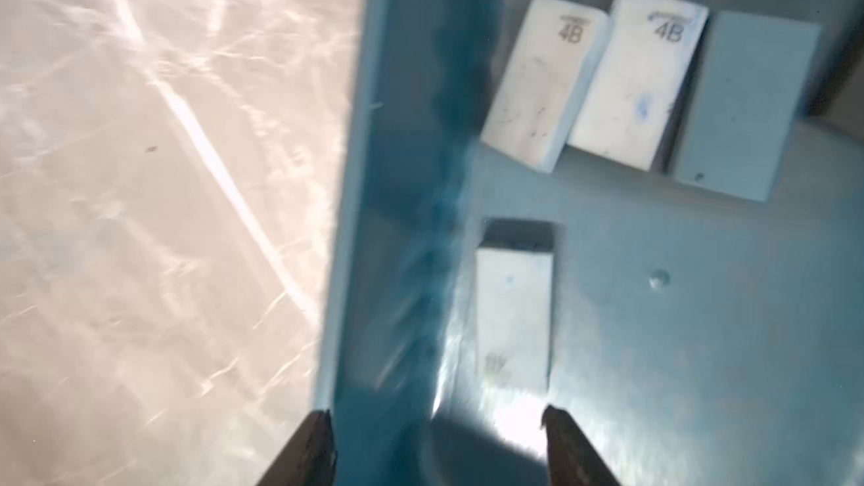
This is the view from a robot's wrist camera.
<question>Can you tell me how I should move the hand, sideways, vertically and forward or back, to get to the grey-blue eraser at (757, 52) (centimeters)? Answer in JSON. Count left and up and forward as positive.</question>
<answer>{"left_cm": -8.4, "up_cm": 6.5, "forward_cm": 5.8}</answer>
